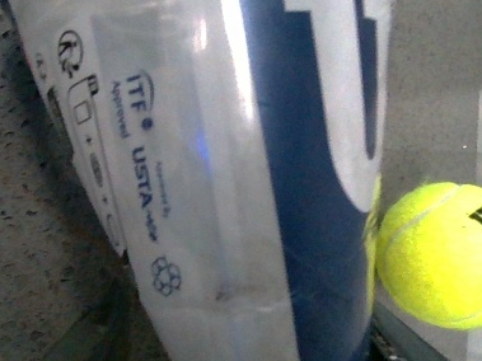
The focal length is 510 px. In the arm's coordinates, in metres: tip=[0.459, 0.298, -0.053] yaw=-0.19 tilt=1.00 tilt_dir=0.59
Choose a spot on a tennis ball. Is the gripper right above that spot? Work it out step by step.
Tennis ball: pixel (455, 253)
Spot straight below the gripper: (100, 284)
Error right in the image: about 0.147 m
Error up in the image: about 0.007 m
Image right, in the arm's axes = (cos(yaw), sin(yaw)) = (cos(-0.19), sin(-0.19)) = (0.982, -0.189)
Image up, in the arm's axes = (-sin(yaw), cos(yaw)) = (0.189, 0.982)
Move = error right * image right + error up * image up = 0.147 * (0.982, -0.189) + 0.007 * (0.189, 0.982) = (0.146, -0.021) m
Target = tip + move = (0.459, 0.298) + (0.146, -0.021) = (0.605, 0.277) m
Distance to move = sqrt(0.146^2 + (-0.021)^2) = 0.148 m
Lined up (within 0.02 m)? 0.148 >= 0.02, so no
